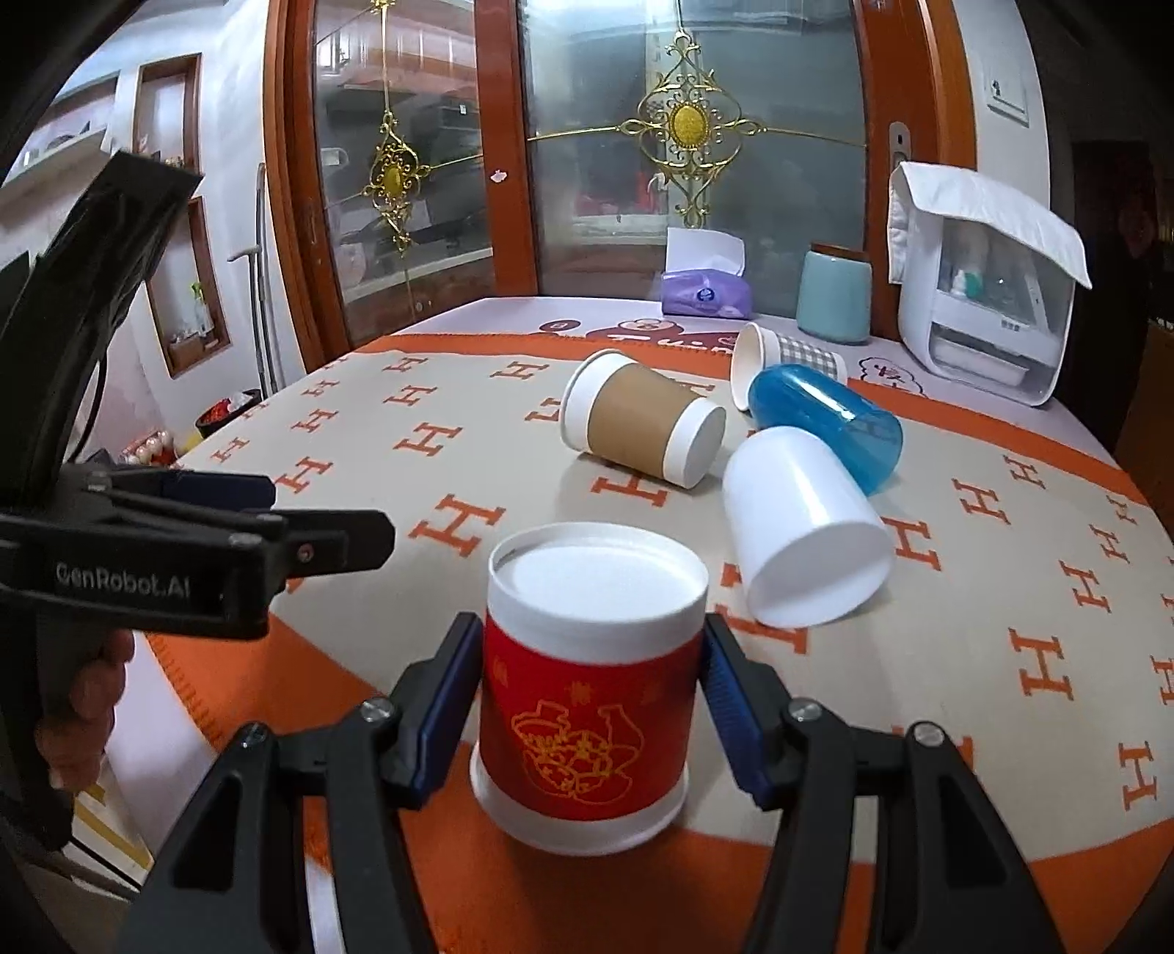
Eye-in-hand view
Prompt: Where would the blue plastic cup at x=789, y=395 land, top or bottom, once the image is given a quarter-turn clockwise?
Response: bottom

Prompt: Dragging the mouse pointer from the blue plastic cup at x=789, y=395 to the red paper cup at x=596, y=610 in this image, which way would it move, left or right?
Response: left

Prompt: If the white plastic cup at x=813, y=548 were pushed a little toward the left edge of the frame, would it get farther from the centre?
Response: no

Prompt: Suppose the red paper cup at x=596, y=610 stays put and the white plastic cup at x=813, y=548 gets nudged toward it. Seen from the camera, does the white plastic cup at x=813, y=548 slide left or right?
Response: left

